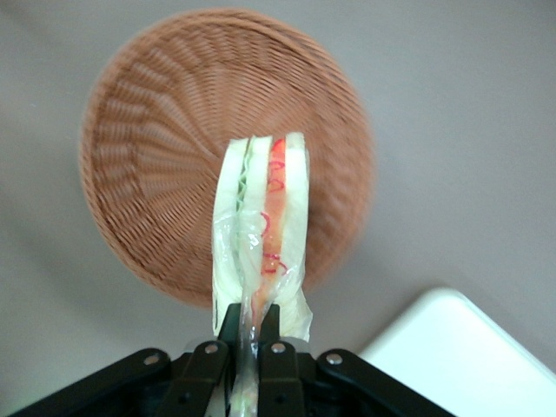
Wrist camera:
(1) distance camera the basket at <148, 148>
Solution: 377 millimeters from the camera.
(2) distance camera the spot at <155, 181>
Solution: 382 millimeters from the camera.
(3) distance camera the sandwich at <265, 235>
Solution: 160 millimeters from the camera.
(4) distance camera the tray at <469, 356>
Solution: 403 millimeters from the camera.
